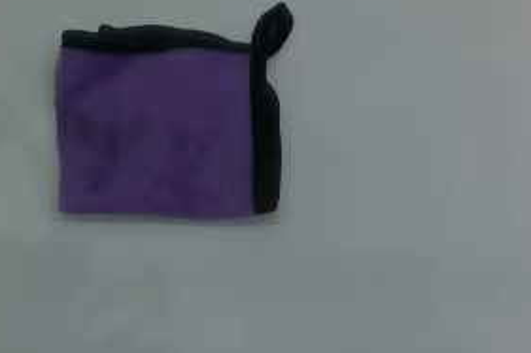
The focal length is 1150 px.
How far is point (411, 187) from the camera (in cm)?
57.9
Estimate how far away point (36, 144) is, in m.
0.607
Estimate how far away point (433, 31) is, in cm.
63.1
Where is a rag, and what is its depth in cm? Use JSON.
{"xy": [163, 131], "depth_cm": 60.1}
